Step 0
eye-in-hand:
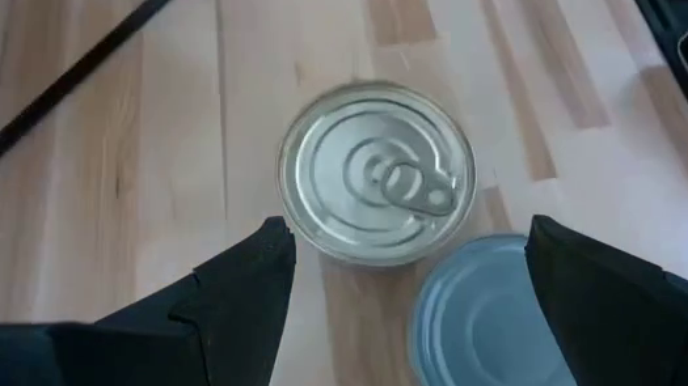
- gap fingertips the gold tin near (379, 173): 76 mm.
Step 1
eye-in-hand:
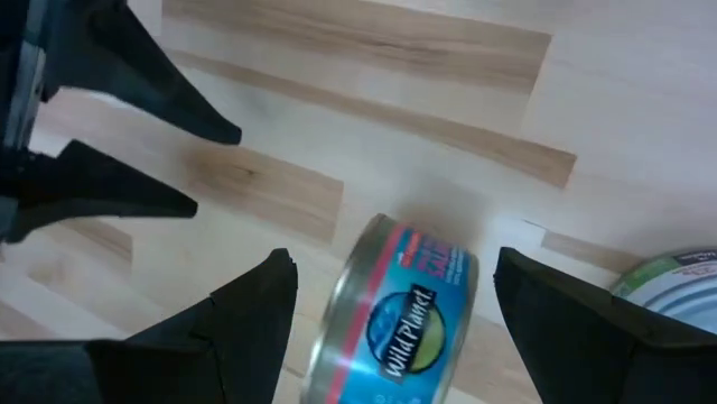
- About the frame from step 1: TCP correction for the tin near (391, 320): 1 mm left, 18 mm down.
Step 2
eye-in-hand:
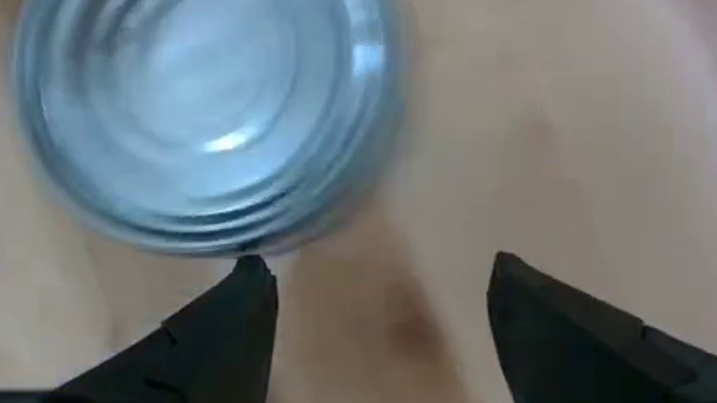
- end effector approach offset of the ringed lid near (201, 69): 40 mm.
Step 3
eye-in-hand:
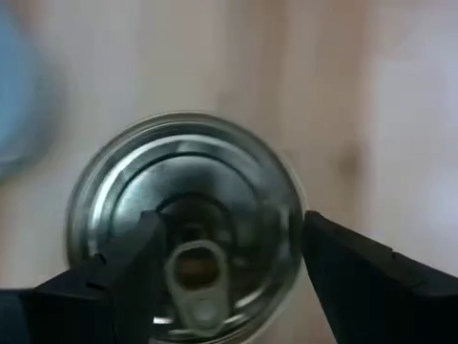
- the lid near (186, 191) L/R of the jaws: Left.
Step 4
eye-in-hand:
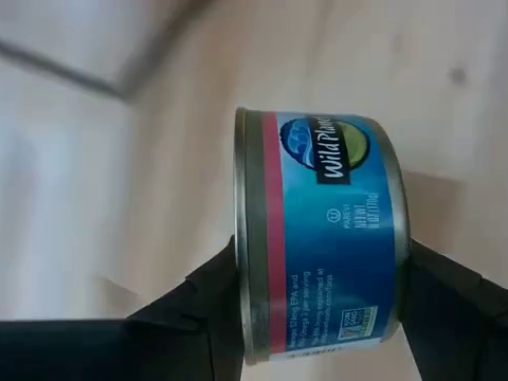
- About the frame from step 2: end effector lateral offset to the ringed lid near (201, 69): 42 mm left.
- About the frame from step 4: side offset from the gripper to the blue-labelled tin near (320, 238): 3 mm left.
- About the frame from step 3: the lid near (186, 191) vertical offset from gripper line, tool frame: 3 mm up.
